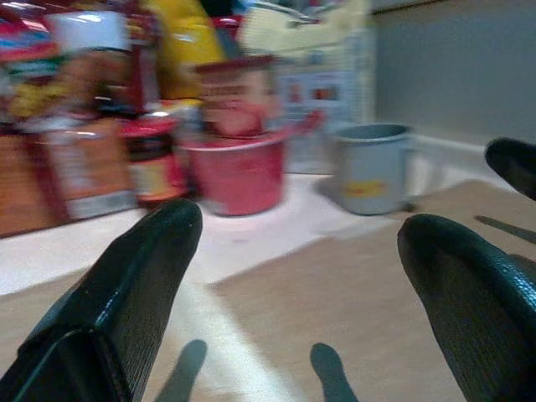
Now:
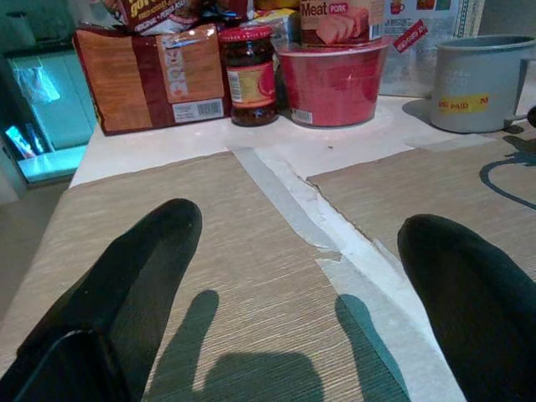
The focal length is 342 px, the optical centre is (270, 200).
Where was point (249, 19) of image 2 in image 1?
[149, 112]
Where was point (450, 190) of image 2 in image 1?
[356, 288]
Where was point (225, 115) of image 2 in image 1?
[132, 206]
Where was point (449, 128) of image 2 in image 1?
[354, 210]
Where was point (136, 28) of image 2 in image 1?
[20, 126]
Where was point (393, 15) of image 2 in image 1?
[291, 104]
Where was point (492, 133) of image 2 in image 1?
[393, 214]
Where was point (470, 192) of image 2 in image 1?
[374, 289]
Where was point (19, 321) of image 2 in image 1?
out of view
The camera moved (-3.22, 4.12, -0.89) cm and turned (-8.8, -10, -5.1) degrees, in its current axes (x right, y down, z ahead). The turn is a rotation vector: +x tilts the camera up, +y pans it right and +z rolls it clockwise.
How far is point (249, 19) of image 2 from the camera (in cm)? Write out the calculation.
In image 1: (149, 112)
Lens distortion: small
With the camera's turn undone = (149, 112) rotated by (8.8, 10, 5.1) degrees = (219, 50)
Shift in y = 50 − 19 = 31 px
Pixels from centre = 50 − 200 = -150 px
Depth = (focal length × move down − pixels from centre × move ahead) ÷ shift = (342 × 4.12 − (-150) × (-0.89)) ÷ 31 = (1409.04 − 133.5) ÷ 31 = 1275.54 ÷ 31 = 41.1 cm
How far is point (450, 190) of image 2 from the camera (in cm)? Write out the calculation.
In image 1: (356, 288)
Lens distortion: small
With the camera's turn undone = (356, 288) rotated by (8.8, 10, 5.1) degrees = (413, 247)
Shift in y = 247 − 190 = 57 px
Pixels from centre = 247 − 200 = 47 px
Depth = (focal length × move down − pixels from centre × move ahead) ÷ shift = (342 × 4.12 − 47 × (-0.89)) ÷ 57 = (1409.04 − (-41.83)) ÷ 57 = 1450.87 ÷ 57 = 25.5 cm
